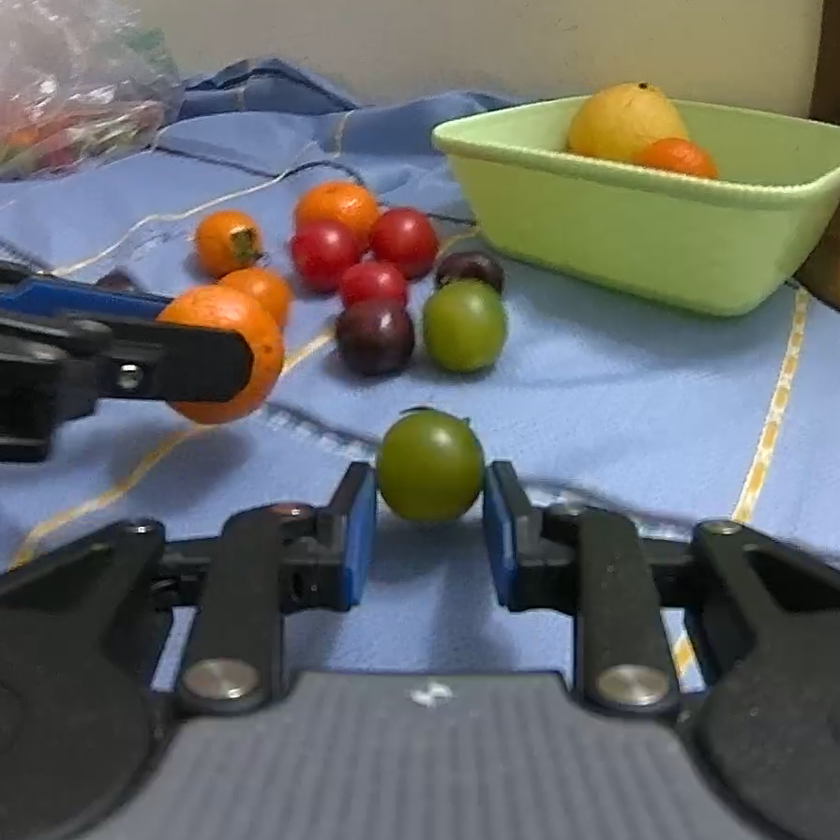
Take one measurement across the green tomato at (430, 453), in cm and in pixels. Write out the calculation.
Real size ≈ 2.4 cm
Opposite edges: (424, 523), (435, 408)
Size in pixels = sqrt((435 - 424)^2 + (523 - 408)^2) = 116 px
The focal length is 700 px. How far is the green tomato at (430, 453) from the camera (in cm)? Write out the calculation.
Distance from the camera = focal length * real size / size in pixels = 700 * 2.4 / 116 = 14.5 cm
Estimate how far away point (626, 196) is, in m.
0.233
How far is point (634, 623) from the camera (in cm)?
6.8
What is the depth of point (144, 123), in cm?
49.1
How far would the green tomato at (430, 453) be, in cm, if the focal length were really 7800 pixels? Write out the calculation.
Distance from the camera = focal length * real size / size in pixels = 7800 * 2.4 / 116 = 161.4 cm
